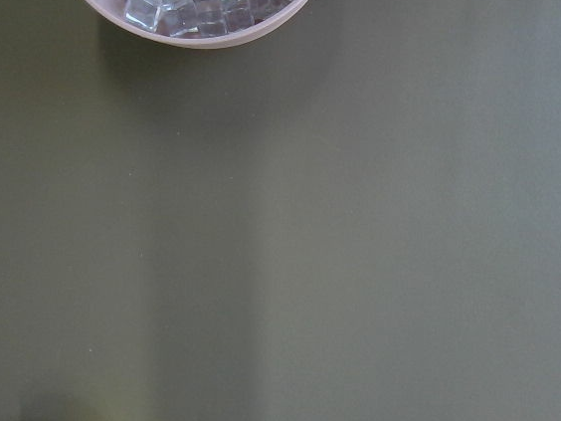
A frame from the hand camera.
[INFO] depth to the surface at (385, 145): 37.3 cm
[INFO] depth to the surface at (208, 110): 38.1 cm
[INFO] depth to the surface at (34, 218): 39.7 cm
